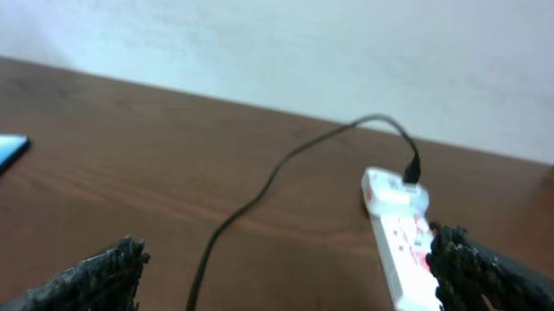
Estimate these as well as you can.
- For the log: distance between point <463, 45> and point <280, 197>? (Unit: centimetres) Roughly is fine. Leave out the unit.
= 44
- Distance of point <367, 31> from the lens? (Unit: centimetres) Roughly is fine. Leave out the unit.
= 53
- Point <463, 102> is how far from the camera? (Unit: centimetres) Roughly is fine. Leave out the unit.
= 57
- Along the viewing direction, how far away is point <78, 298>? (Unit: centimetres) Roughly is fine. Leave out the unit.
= 7
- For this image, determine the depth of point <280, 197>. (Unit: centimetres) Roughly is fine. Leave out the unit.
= 38
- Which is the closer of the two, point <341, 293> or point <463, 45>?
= point <341, 293>
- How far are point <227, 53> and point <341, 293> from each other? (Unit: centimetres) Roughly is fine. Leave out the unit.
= 47
